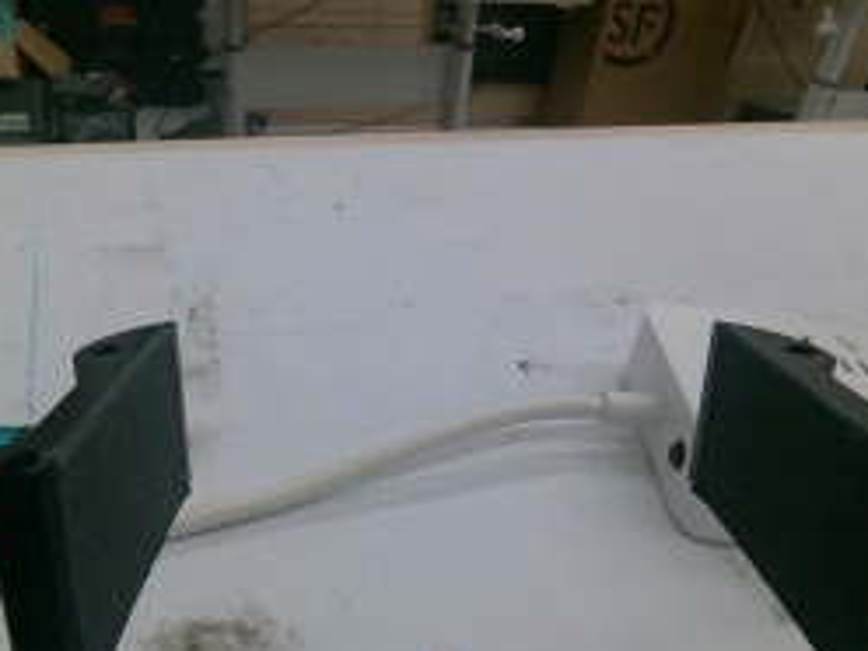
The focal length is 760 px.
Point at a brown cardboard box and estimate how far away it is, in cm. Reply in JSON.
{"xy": [645, 57], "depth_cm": 257.2}
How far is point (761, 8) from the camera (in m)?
2.593
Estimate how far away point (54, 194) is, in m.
0.382
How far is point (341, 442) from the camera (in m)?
0.240
